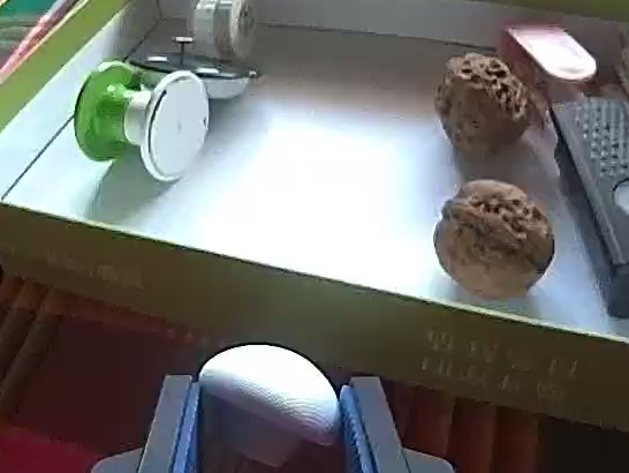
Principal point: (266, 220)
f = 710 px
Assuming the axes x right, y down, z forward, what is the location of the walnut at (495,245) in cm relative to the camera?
(5.6, 0.6, 16.5)

